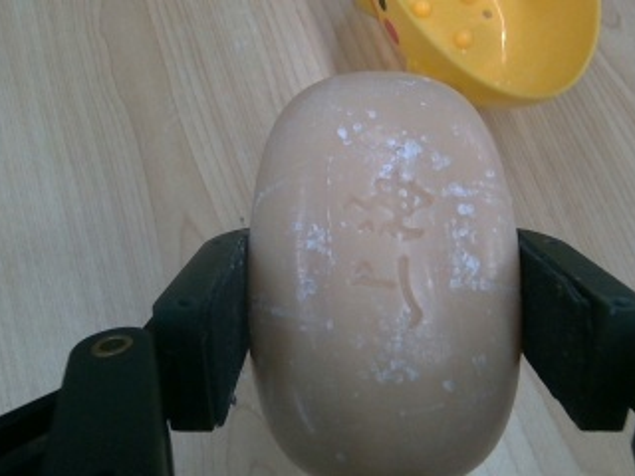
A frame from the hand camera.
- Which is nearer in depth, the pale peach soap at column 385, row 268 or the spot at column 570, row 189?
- Should be the pale peach soap at column 385, row 268.
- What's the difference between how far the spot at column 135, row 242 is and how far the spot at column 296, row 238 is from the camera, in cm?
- It's 10.1 cm farther away.
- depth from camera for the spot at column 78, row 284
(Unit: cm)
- Estimated at 17.5 cm.
